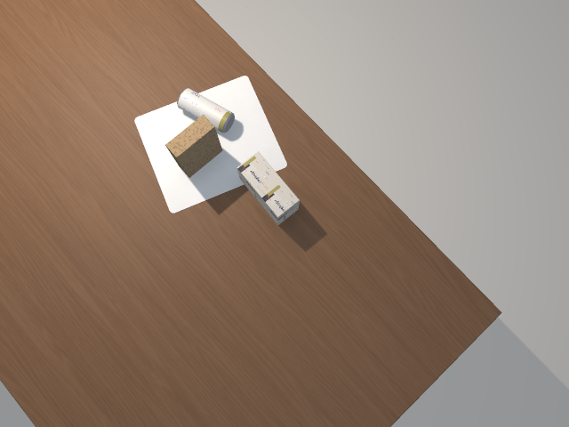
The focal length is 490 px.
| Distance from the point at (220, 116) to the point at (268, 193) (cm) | 23 |
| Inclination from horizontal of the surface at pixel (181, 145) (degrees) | 1 |
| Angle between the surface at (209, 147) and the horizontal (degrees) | 90 |
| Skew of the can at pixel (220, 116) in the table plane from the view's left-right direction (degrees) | 31 |
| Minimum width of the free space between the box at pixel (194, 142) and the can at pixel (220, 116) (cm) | 2 |
